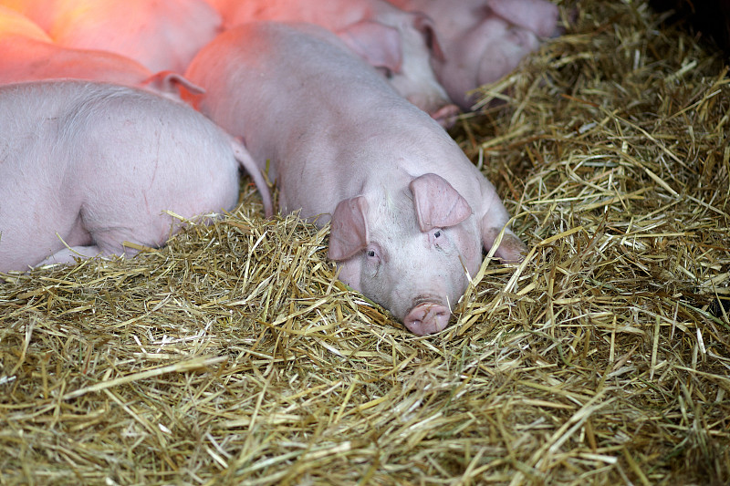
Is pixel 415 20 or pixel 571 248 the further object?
pixel 415 20

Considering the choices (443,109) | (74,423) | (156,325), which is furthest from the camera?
(443,109)

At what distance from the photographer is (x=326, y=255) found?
2.28m

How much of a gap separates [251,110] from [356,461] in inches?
67.1

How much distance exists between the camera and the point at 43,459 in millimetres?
1594

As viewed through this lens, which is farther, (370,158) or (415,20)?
(415,20)

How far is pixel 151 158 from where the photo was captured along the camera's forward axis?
7.89 ft

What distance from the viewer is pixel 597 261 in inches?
89.9

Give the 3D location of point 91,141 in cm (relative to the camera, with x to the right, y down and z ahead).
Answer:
(-94, -35, 235)

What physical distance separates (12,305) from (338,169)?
1.12 metres

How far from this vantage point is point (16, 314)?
6.69 ft

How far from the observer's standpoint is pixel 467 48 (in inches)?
143

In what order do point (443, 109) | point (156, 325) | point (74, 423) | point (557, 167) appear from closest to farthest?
1. point (74, 423)
2. point (156, 325)
3. point (557, 167)
4. point (443, 109)

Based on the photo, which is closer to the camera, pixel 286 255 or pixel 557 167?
pixel 286 255

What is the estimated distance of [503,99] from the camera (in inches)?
136

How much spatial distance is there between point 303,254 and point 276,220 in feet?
0.74

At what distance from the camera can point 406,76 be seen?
365cm

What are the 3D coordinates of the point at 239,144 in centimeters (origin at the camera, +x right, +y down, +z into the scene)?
(-50, -39, 271)

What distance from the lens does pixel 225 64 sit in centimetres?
303

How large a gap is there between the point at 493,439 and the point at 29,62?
2339 millimetres

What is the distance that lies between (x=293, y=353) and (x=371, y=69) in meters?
1.52

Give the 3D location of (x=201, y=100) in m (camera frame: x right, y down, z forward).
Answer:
(-0.75, -0.65, 3.12)

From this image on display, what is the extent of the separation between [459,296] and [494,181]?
0.88 m
